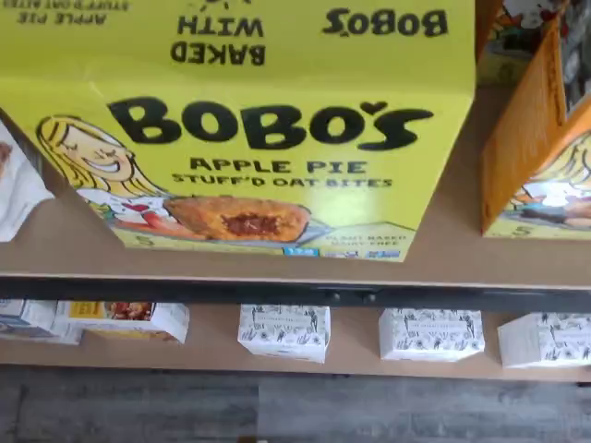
Q1. I need to know: is the spot at (22, 167) over 0.62m from the camera? (yes/no)
A1. no

Q2. Between the spot at (174, 422) and the spot at (423, 334), which is further from where the shot was taken?
A2. spot at (174, 422)

Q3. How far does the camera sit from the spot at (84, 212)? Measure in metres.
A3. 0.321

Q4. What depth would a depth sensor at the camera report for the spot at (148, 67)? Measure in metres.
A4. 0.171

Q5. More than 0.56m between the camera and the spot at (62, 204)? (yes/no)
A5. no

